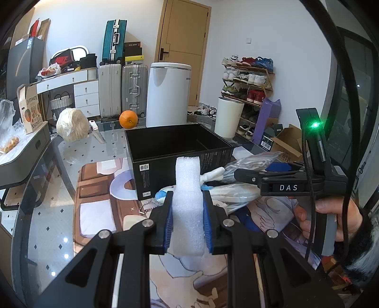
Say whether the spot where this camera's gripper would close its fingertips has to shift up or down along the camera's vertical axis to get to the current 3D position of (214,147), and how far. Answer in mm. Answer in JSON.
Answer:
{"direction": "up", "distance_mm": 55}

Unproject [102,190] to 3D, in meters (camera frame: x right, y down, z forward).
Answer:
(-0.149, 0.058, 0.217)

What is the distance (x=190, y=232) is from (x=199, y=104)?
282.8cm

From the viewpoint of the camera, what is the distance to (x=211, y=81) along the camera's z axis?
2.288 m

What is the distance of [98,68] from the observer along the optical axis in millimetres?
1334

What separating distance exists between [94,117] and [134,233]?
204.9cm

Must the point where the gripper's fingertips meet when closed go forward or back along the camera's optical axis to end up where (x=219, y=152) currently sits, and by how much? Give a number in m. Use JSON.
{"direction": "forward", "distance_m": 0.112}

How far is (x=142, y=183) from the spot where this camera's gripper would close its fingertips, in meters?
0.096

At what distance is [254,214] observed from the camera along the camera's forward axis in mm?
215

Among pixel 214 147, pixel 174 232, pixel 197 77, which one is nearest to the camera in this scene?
pixel 174 232

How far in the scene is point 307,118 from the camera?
0.403 ft

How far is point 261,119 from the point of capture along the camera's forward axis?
1.374 metres

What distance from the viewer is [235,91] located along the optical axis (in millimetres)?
1681

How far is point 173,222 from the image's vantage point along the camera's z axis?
0.351ft

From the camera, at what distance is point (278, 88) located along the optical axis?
4.272 feet

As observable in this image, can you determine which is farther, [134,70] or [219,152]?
[134,70]

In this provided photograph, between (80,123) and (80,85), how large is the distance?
155.7 centimetres

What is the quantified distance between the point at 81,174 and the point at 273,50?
2.027 meters

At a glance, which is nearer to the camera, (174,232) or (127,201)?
(174,232)

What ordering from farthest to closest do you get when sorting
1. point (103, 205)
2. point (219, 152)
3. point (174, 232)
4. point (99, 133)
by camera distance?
point (99, 133) → point (219, 152) → point (103, 205) → point (174, 232)

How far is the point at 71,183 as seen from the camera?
0.707 ft

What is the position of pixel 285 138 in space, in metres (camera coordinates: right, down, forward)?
(0.990, -0.190, 1.253)

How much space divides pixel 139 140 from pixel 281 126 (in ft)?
5.123

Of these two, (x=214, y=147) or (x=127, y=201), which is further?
(x=214, y=147)

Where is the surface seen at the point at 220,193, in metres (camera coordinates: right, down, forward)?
(0.042, 0.049, 0.189)

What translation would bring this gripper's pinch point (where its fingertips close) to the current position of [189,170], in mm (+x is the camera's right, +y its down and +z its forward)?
(1, -23, 2)

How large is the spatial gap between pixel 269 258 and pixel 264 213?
197 millimetres
